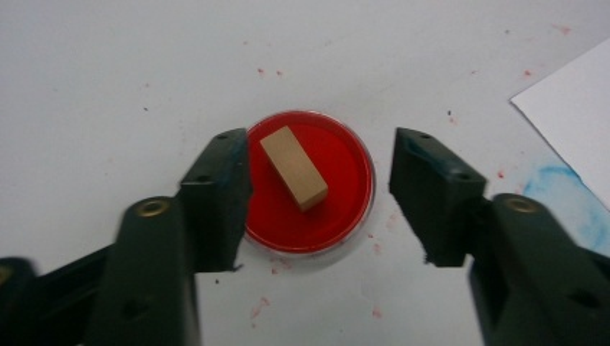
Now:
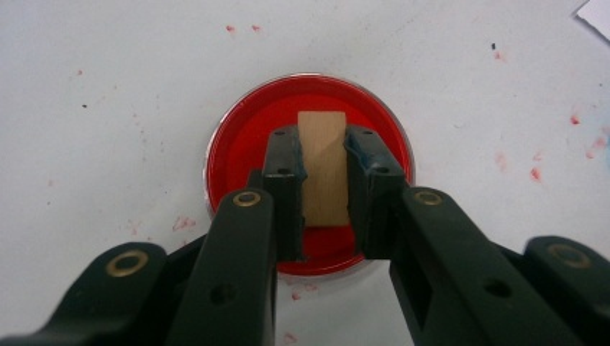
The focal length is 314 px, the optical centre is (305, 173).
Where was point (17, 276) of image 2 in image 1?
[74, 223]
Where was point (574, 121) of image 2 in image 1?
[500, 175]
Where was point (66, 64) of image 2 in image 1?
[138, 77]
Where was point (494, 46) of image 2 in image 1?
[449, 113]
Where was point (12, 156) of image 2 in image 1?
[86, 136]
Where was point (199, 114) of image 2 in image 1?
[227, 128]
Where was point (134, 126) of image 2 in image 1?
[178, 128]
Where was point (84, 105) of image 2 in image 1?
[145, 109]
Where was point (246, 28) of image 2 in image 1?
[272, 72]
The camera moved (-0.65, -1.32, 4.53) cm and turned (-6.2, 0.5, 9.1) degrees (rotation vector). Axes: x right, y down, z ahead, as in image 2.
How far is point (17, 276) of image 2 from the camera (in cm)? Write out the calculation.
Same point in image 1: (74, 223)
Lens distortion: small
Without the rotation = (74, 223) rotated by (6.2, -0.5, -9.1) degrees = (82, 225)
Disparity in x = 82 - 17 = 65 px
Pixels from centre = 82 - 305 = -223 px
Depth = (focal length * move right - pixels from centre * move ahead) / disparity = (314 * (-0.65) - (-223) * 4.53) / 65 = (-204.1 - (-1010.19)) / 65 = 806.09 / 65 = 12.4 cm
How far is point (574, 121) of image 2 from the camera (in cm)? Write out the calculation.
Same point in image 1: (500, 175)
Lens distortion: small
Without the rotation = (500, 175) rotated by (6.2, -0.5, -9.1) degrees = (493, 110)
Disparity in x = 493 - 574 = -81 px
Pixels from centre = 493 - 305 = 188 px
Depth = (focal length * move right - pixels from centre * move ahead) / disparity = (314 * (-0.65) - 188 * 4.53) / (-81) = (-204.1 - 851.64) / (-81) = -1055.74 / (-81) = 13.0 cm
